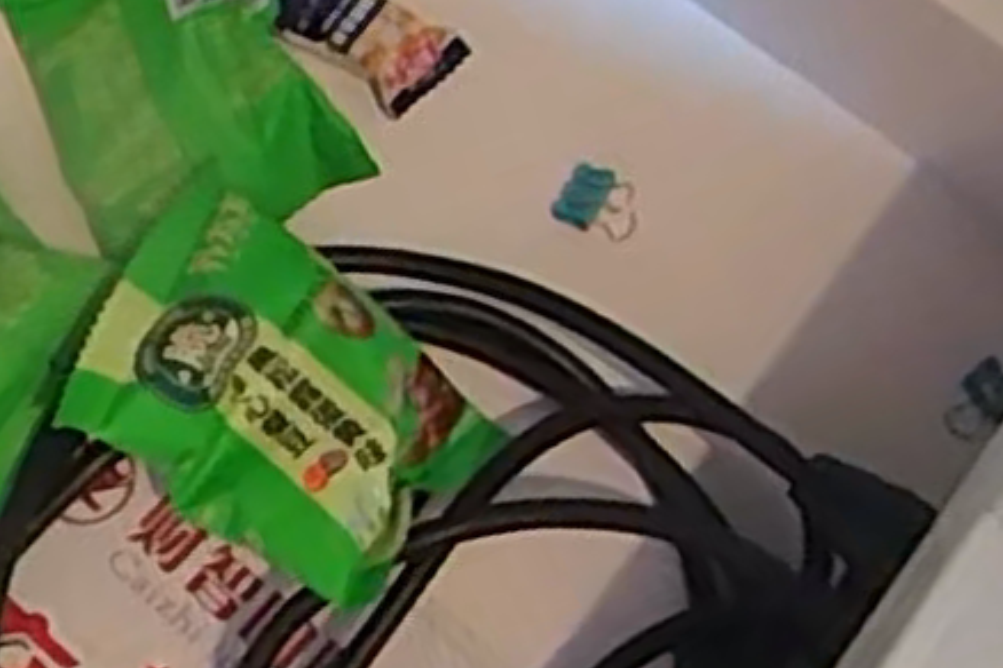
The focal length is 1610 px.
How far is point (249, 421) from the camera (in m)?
0.338
